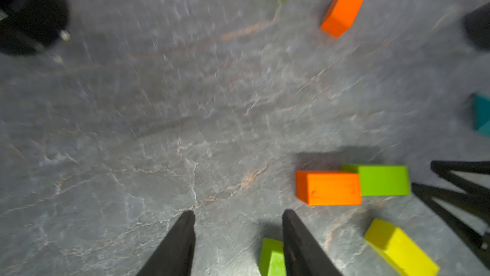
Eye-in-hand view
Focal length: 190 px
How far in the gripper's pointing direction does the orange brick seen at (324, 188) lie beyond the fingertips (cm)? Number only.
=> 8.0
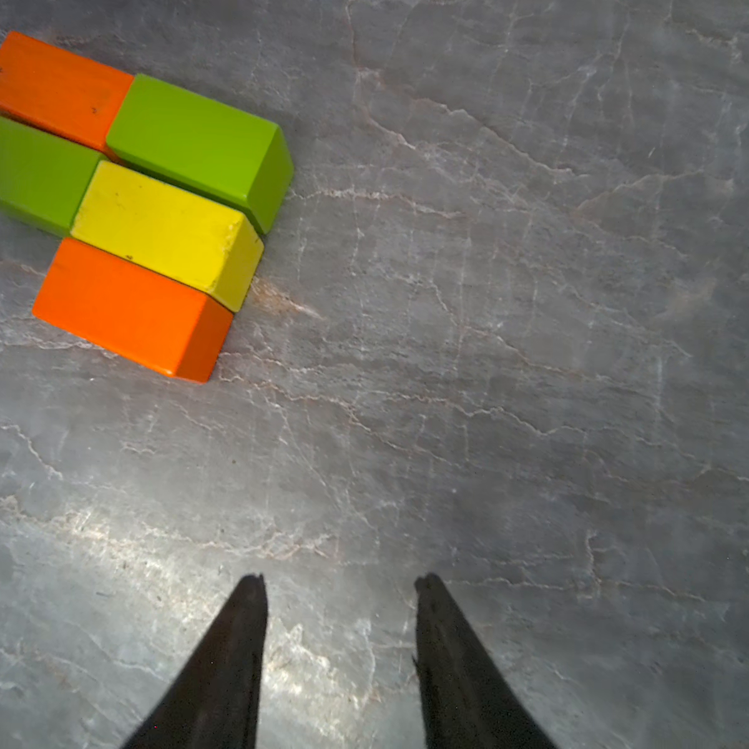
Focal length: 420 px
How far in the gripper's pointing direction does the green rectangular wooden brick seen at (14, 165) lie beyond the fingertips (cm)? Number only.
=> 11.2
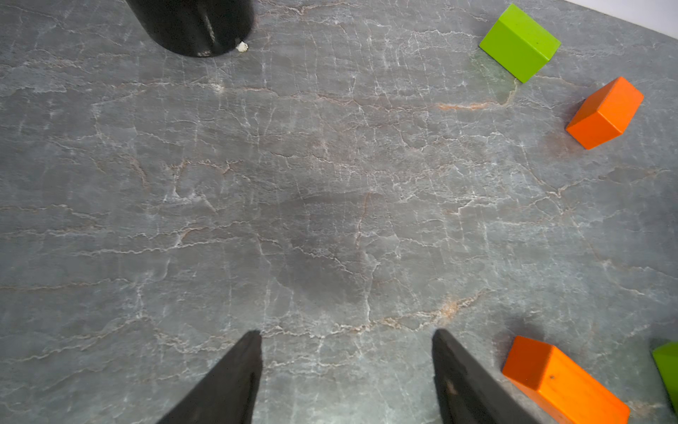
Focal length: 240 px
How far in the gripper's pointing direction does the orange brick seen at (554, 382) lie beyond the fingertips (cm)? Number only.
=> 2.3
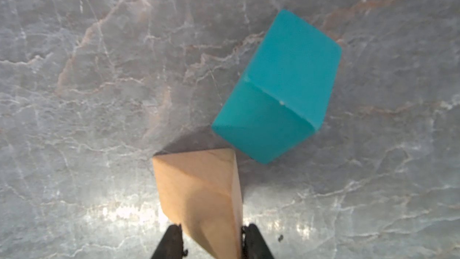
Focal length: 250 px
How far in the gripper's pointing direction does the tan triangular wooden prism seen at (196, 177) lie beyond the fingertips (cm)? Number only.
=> 1.6
